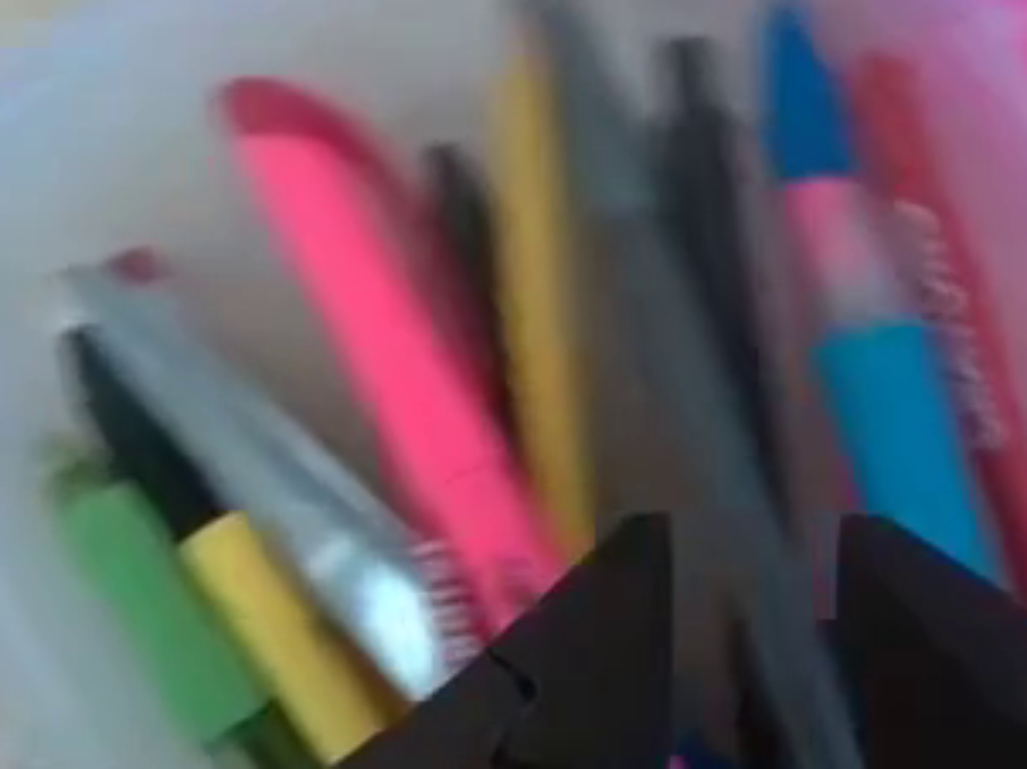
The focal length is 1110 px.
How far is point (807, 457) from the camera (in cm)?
14.0
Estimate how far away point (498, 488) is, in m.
0.128
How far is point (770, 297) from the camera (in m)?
0.139
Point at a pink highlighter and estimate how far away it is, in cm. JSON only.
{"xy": [450, 450], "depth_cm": 12.9}
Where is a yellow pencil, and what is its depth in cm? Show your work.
Position in the image: (525, 110)
Edge pixels: (517, 50), (559, 538)
Size in pixels = √((559 − 517)² + (538 − 50)²) = 490 px
True size ≈ 6.1 cm
Distance = focal length × true size / size in pixels = 1110 × 6.1 / 490 = 13.8 cm
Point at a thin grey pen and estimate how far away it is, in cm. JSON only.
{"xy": [600, 127], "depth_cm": 13.7}
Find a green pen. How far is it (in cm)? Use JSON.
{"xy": [117, 535], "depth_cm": 13.8}
